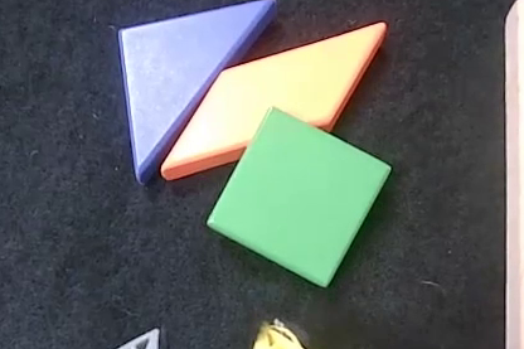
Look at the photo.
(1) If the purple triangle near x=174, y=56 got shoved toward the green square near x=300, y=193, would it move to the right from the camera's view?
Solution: yes
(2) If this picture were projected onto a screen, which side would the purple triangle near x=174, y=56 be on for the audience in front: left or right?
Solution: left
